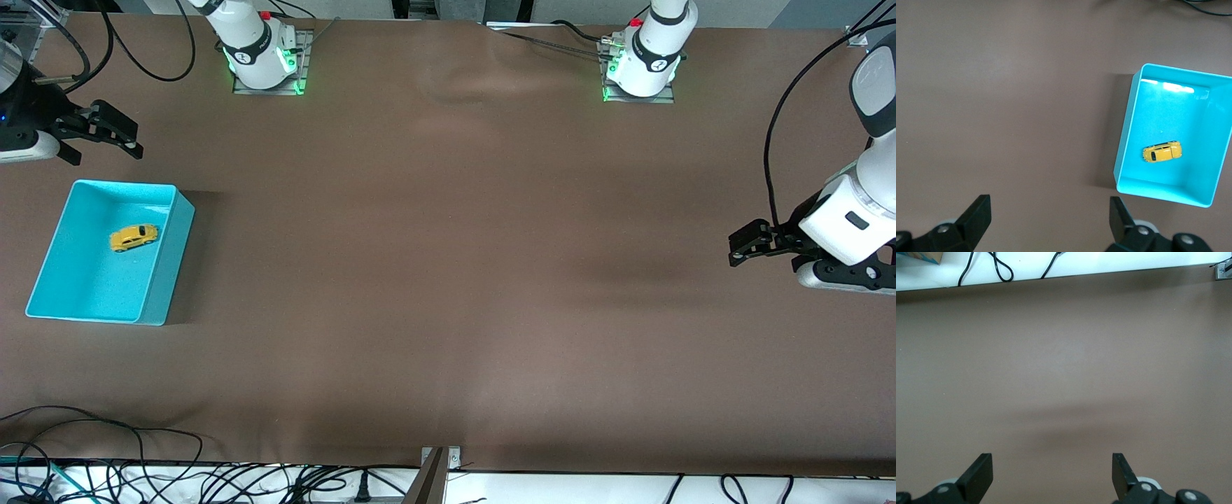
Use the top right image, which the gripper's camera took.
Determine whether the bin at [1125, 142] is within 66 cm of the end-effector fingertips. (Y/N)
Y
